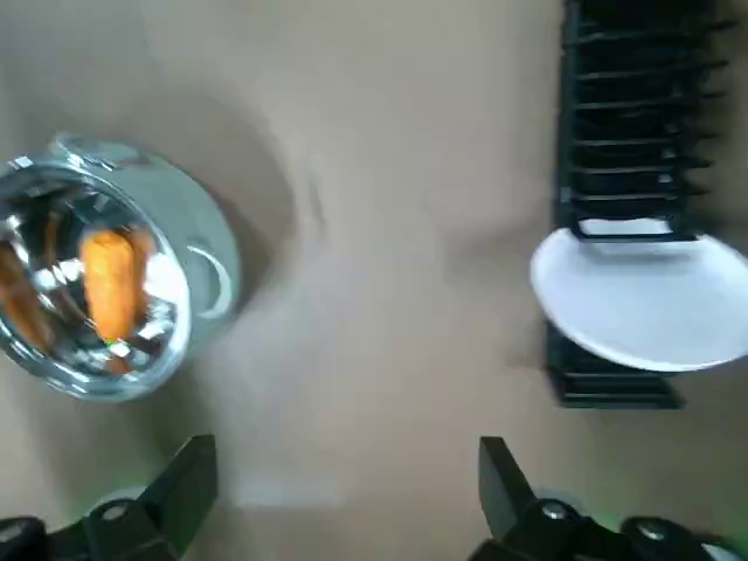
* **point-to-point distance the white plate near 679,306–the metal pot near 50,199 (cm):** 62.2
